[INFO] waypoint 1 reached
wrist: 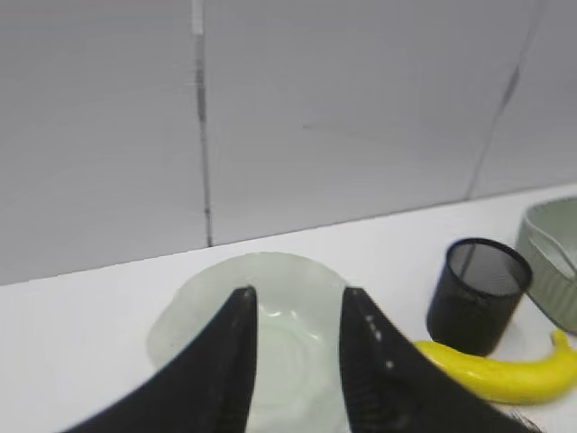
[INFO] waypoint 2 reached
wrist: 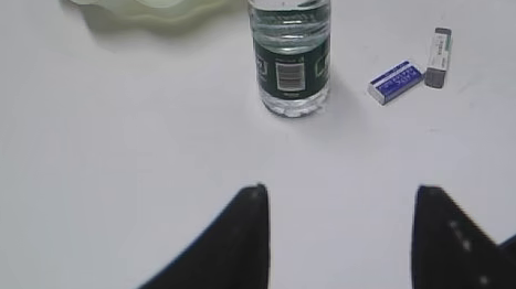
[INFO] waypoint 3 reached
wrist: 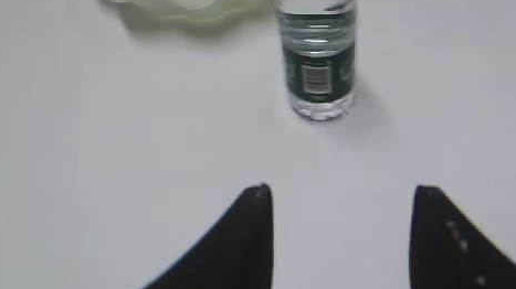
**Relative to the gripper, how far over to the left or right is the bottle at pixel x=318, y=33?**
0.4 inches left to line up with the bottle at pixel x=318, y=33.

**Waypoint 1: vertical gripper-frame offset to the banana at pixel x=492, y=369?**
8.7 inches down.

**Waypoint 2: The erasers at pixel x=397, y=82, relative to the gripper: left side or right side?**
From what I can see, right.

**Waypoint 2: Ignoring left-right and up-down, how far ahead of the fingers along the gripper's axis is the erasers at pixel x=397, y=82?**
Something like 12.7 inches.

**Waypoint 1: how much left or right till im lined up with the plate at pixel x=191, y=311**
4.2 inches left, more or less.

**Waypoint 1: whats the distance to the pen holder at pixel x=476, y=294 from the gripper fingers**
The gap is 13.7 inches.

